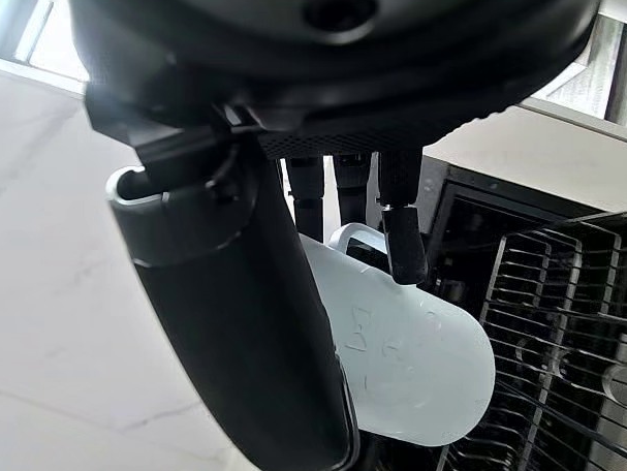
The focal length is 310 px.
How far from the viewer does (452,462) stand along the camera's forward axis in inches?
14.76

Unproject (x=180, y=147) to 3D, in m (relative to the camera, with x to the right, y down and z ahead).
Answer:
(-0.024, -0.016, 0.056)

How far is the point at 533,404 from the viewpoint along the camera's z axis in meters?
0.369

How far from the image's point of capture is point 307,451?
8.9cm

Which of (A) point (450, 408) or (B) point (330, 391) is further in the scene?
(A) point (450, 408)

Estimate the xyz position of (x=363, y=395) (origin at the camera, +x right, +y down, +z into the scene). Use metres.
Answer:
(0.020, 0.065, 0.124)

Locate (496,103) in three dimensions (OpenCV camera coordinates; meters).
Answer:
(0.030, -0.022, 0.052)

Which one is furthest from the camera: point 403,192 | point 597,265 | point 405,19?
point 597,265

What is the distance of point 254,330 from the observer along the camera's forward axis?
6.9 cm

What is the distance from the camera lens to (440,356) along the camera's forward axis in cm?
13.3

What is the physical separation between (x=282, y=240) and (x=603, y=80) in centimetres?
137.4

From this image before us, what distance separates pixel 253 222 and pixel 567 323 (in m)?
0.456

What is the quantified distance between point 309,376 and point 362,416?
6.4 cm

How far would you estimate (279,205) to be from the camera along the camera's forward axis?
70mm

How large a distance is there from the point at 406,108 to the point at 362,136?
2.0cm

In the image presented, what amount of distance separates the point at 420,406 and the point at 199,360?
0.344 feet

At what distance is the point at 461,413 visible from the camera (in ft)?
0.450

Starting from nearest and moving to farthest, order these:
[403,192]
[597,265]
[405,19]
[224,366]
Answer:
[405,19] → [224,366] → [403,192] → [597,265]

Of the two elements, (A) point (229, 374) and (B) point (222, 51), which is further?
(A) point (229, 374)

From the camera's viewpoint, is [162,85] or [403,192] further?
[403,192]

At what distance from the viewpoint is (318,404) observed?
0.279 feet

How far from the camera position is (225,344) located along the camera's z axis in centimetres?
6.9
